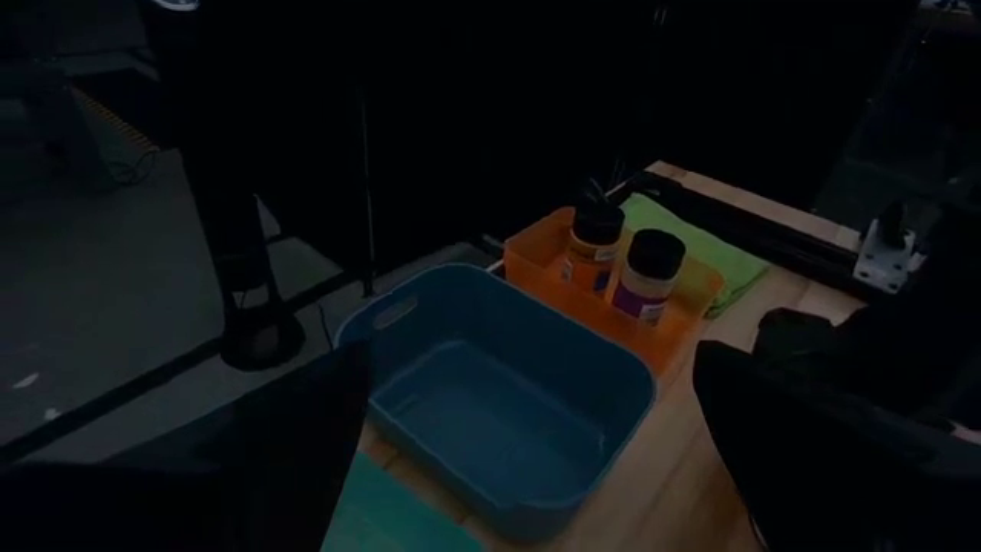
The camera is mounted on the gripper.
### Looking at the wrist feed, should the fingers be moved up or down to point at the blue bin at x=512, y=399? Use a full sentence.
For the fingers to point right at the blue bin at x=512, y=399, the wrist-cam view says move down.

### would 20 cm of forward travel leave the gripper short of the orange bin at x=537, y=247
Yes

### I want to know how far the blue bin at x=512, y=399 is from the camera. Measure in centimeters. Use a full sentence.
From where the picture was taken, the blue bin at x=512, y=399 is about 41.8 cm away.

### pointing line of jaws within 4 cm of the orange bin at x=537, y=247
No

